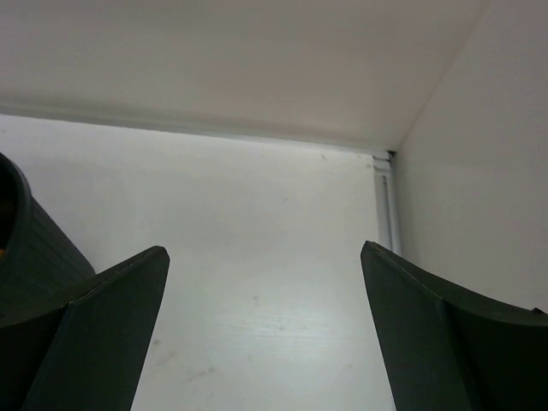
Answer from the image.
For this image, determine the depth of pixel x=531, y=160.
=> 38.5 cm
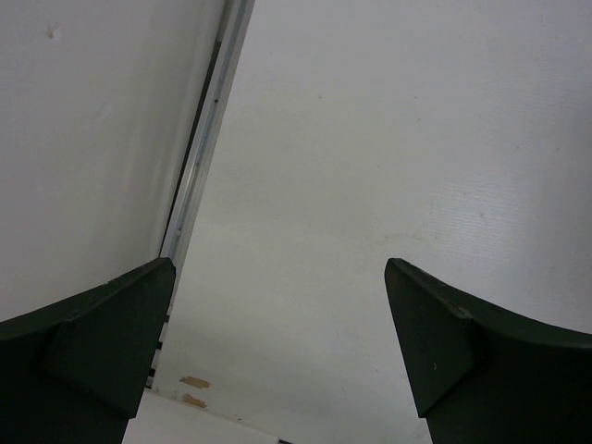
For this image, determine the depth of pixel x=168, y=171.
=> 43.4 cm
